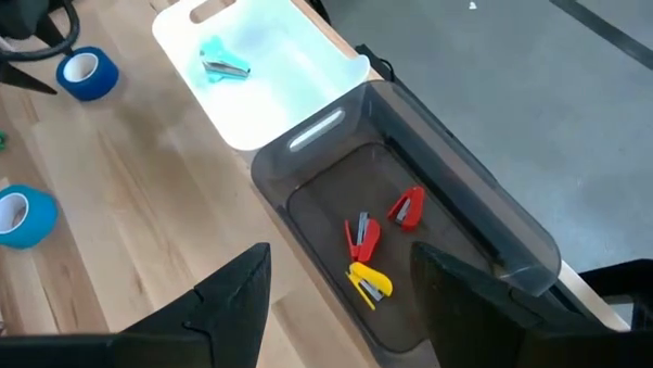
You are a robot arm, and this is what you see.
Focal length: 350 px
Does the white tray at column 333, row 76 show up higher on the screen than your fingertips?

yes

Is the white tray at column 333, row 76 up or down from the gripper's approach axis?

up

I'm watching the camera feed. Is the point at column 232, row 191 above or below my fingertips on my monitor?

above

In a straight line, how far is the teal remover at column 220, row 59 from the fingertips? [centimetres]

33.3

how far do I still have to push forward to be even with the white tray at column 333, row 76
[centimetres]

28.3

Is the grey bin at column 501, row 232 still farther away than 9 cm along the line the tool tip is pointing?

yes

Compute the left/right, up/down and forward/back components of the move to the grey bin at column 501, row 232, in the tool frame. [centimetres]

13.7 to the right / 6.7 down / 14.9 forward

